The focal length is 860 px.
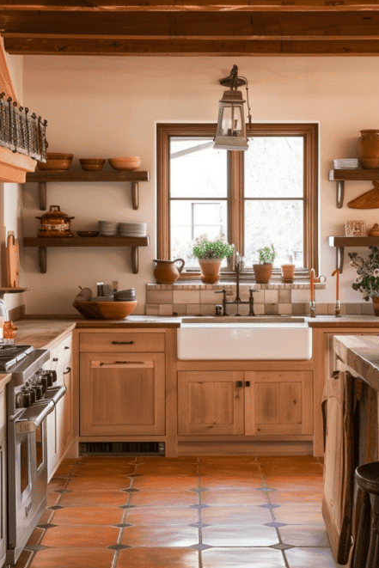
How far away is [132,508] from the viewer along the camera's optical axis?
16.3 feet

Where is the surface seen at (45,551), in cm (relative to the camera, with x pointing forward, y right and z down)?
(429, -71, 132)

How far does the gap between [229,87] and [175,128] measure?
53 centimetres

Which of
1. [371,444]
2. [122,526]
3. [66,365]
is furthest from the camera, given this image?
[66,365]

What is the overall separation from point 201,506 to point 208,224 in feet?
8.54

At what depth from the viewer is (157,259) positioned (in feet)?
22.5

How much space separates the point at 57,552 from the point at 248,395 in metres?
2.19

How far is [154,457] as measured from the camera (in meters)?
6.16

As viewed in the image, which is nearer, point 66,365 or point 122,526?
point 122,526

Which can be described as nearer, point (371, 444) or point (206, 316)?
point (371, 444)

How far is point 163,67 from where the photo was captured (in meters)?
6.68

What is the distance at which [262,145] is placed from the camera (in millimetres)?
6859

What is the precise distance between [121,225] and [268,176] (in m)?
1.25

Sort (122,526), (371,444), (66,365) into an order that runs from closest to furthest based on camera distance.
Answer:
(371,444) → (122,526) → (66,365)

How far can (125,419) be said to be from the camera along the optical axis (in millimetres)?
6116

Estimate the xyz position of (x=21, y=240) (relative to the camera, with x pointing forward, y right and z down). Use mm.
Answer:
(6697, -1301, -339)

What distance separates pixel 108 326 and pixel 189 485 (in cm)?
130

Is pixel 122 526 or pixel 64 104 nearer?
pixel 122 526

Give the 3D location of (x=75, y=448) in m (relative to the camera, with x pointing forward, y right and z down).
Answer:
(6.14, -0.81, 1.17)

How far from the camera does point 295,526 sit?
4604mm

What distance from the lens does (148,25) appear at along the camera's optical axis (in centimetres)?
543

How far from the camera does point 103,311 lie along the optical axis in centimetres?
630

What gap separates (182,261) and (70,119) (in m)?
1.41
